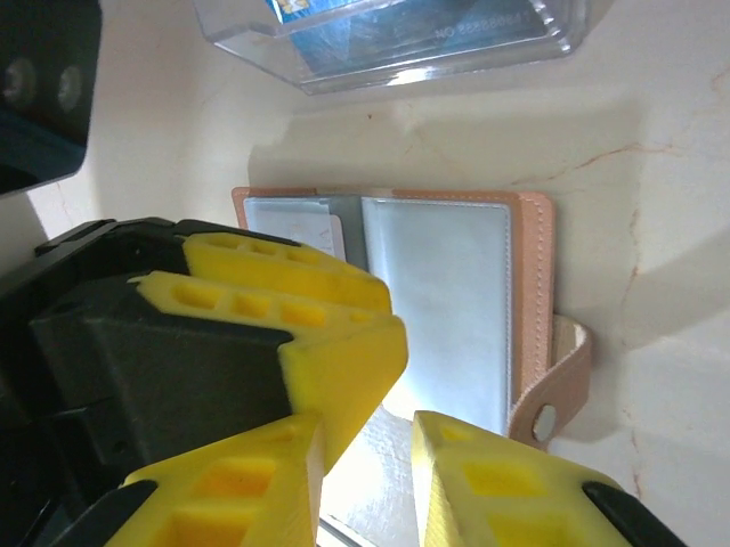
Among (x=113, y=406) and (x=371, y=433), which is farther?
(x=371, y=433)

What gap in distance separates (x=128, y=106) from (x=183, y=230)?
0.197 meters

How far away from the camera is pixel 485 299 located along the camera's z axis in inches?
5.89

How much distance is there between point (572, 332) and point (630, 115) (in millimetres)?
65

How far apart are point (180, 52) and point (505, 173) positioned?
0.602 feet

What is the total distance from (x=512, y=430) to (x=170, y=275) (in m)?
0.087

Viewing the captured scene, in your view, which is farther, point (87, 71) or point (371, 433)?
point (371, 433)

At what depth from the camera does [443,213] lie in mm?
152

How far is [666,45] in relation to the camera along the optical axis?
0.107m

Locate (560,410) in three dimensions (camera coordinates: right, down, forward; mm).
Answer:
(53, 37, 120)

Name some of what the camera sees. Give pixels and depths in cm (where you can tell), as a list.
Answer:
- card holder (434, 296): 16.0 cm
- clear box (388, 47)

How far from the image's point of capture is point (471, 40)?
0.134 meters

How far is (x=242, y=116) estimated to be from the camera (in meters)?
0.214

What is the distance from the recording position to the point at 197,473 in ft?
0.217

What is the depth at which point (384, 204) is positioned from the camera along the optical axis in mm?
166

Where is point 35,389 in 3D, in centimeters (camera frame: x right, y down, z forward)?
(-6.3, 2.2, 8.6)

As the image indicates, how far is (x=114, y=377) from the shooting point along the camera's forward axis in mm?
84

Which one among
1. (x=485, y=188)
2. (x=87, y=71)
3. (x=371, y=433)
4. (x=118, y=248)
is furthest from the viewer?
(x=371, y=433)
